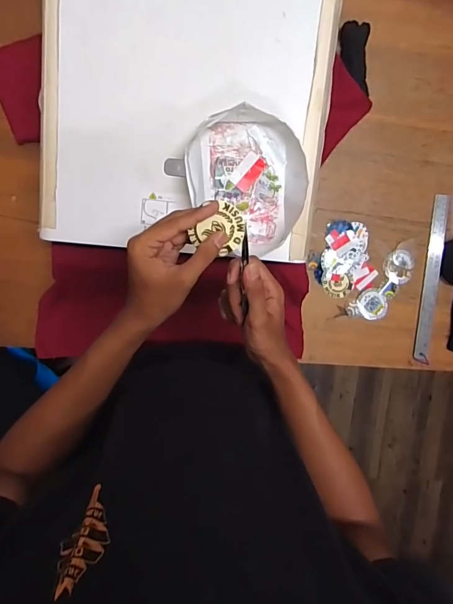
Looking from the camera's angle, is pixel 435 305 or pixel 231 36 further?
pixel 435 305

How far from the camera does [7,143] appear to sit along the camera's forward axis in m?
0.686

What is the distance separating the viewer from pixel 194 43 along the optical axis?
1.754 feet

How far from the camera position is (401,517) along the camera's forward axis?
1748mm

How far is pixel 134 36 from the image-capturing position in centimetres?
53.1

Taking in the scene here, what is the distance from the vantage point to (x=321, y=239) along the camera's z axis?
2.486 ft

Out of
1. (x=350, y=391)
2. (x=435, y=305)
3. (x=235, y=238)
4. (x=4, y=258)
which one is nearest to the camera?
(x=235, y=238)

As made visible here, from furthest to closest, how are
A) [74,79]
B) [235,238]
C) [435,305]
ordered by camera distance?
[435,305]
[74,79]
[235,238]

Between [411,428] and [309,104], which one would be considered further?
[411,428]

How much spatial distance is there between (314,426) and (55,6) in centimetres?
64.4

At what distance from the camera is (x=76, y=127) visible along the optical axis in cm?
54.4

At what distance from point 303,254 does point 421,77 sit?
0.445 metres

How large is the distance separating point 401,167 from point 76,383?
69.2 centimetres

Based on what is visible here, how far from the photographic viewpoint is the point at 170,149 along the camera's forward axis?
0.555 metres

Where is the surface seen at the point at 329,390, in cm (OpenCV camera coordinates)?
(43.7, 37.9, 164.6)

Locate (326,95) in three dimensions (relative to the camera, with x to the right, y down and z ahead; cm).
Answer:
(14.5, -30.1, 56.4)

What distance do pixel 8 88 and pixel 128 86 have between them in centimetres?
29.2

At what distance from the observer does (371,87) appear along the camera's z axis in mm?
714

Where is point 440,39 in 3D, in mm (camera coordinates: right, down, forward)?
(394, -482, 712)

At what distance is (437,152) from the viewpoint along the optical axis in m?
0.746

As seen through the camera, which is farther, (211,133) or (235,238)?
(211,133)

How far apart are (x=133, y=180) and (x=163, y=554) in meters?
0.482

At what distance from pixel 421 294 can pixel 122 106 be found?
0.647m
